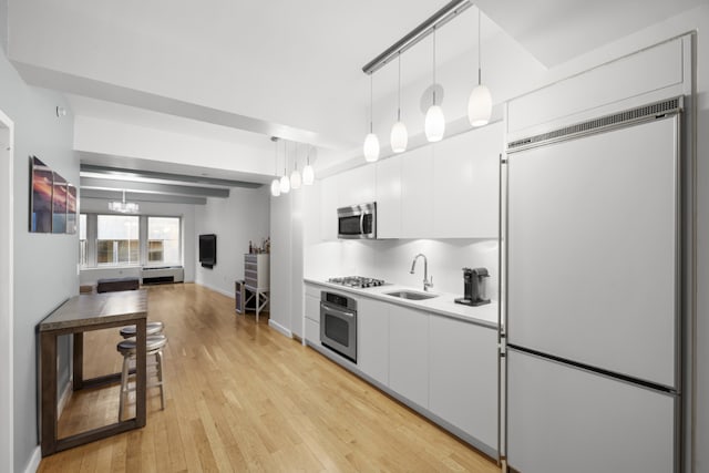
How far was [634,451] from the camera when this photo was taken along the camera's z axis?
1.40m

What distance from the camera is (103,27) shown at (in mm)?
1986

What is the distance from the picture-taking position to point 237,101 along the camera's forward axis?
2447mm

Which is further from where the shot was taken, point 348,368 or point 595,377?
point 348,368

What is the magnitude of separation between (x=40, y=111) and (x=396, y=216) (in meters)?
2.84

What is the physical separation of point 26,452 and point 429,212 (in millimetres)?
3154

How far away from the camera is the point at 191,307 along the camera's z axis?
22.8 feet

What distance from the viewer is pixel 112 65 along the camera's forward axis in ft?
6.59

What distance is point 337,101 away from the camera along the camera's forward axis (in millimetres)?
2998

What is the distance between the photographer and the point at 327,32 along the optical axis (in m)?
2.07

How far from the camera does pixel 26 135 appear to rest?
1911 mm

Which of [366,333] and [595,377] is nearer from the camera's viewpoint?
[595,377]

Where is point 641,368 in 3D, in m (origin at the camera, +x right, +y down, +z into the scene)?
(1.25, 0.57, 1.38)

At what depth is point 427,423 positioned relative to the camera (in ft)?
8.24

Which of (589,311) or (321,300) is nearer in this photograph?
(589,311)

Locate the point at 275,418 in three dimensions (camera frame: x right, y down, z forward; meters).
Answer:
(-0.65, 1.49, 2.61)

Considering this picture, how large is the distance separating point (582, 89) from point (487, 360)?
1629 mm

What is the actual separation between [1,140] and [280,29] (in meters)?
1.63

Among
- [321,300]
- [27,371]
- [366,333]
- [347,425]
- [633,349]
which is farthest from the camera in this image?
[321,300]

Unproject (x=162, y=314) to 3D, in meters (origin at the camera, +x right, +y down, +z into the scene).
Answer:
(-3.84, 1.55, 6.34)

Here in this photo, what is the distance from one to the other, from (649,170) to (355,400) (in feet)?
8.73

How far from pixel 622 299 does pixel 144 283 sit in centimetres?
1163

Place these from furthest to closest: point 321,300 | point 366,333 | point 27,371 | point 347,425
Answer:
point 321,300 > point 366,333 > point 347,425 > point 27,371
